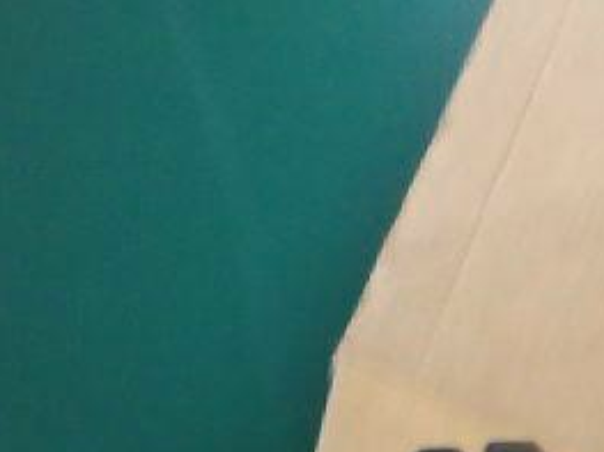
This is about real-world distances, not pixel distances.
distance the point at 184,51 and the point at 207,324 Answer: Around 9.4cm.
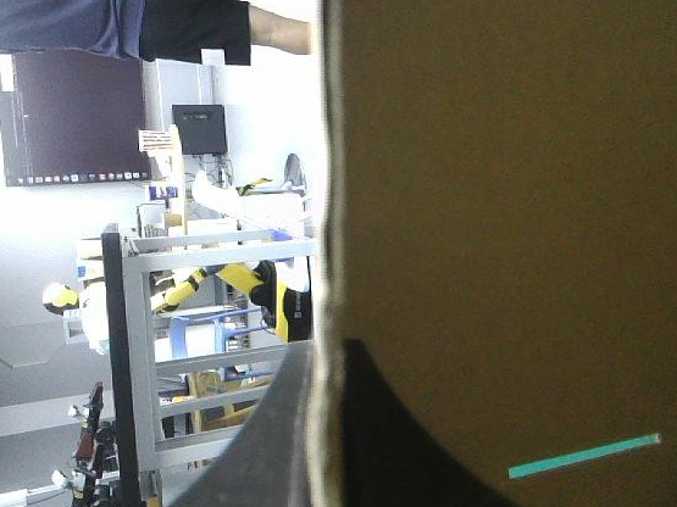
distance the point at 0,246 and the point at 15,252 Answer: Around 12.3cm.
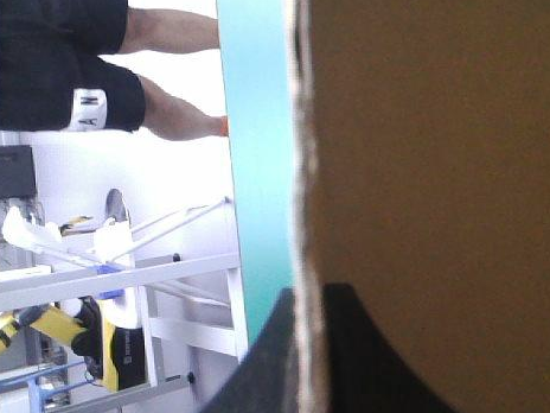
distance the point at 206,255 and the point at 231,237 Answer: Around 24.4cm.
